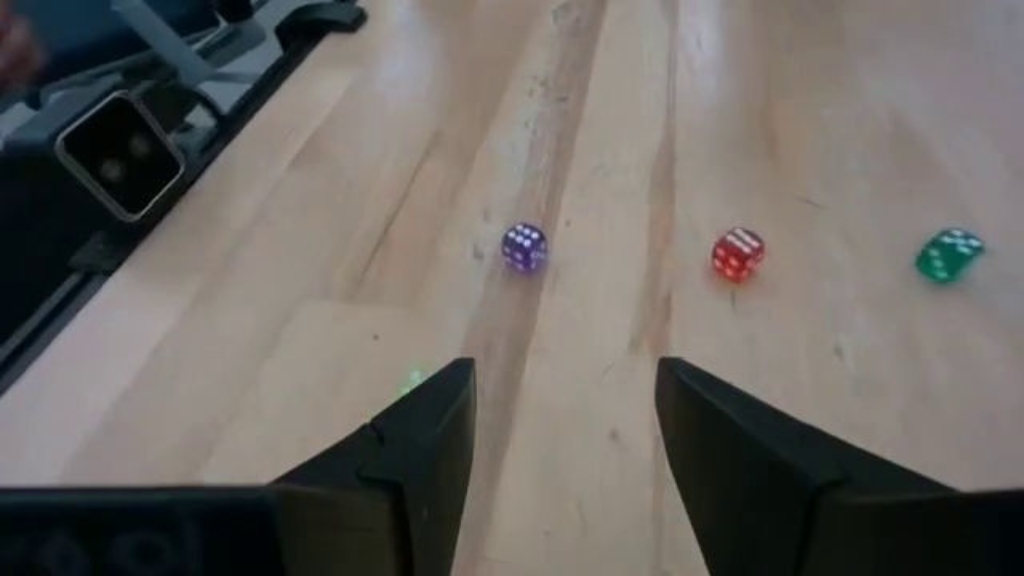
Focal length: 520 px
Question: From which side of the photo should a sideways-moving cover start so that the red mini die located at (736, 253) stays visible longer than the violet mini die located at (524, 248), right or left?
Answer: Left.

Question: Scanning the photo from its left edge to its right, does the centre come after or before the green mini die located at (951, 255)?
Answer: Before.

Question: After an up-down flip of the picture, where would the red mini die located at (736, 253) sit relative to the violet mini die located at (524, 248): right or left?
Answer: Right.

